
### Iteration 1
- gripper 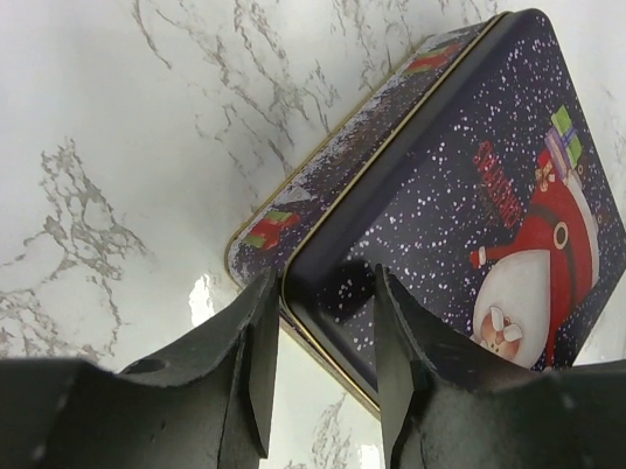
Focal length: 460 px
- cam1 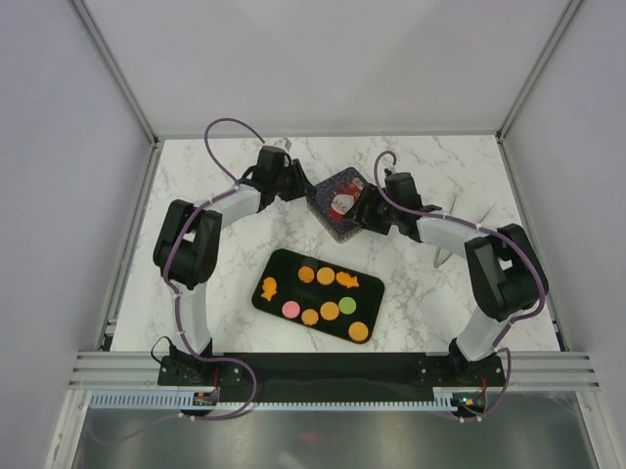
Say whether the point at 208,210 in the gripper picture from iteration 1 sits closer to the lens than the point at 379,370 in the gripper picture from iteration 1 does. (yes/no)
No.

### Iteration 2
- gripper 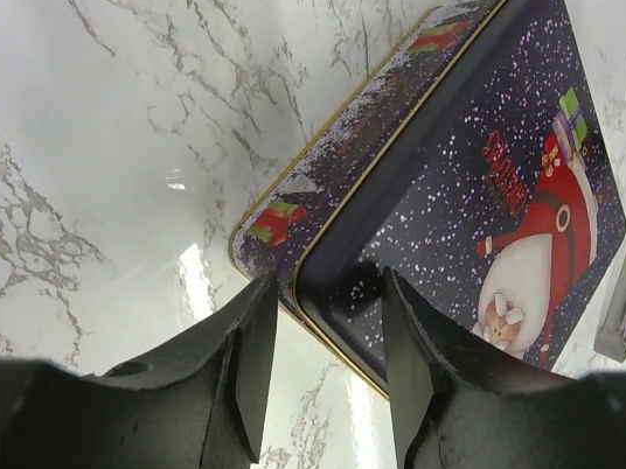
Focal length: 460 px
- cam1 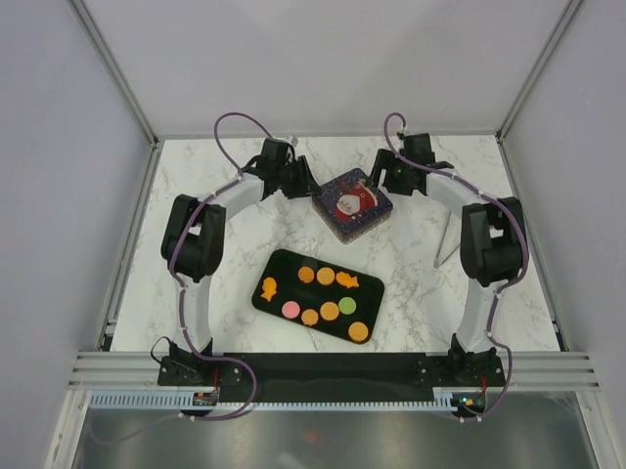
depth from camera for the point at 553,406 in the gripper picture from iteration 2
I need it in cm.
3.9 cm.
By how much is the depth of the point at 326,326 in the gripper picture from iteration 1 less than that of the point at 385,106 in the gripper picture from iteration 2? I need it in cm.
3.6 cm.
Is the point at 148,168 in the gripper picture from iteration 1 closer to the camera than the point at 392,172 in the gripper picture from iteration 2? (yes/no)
No.
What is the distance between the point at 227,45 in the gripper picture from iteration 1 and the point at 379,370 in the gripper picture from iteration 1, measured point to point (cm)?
13.9 cm.
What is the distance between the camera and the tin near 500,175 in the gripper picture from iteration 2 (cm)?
17.7 cm.
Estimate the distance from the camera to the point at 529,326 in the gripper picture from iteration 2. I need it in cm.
21.2 cm.
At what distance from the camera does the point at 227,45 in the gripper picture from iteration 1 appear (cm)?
18.6 cm.
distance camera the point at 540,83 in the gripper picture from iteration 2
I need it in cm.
18.3 cm.
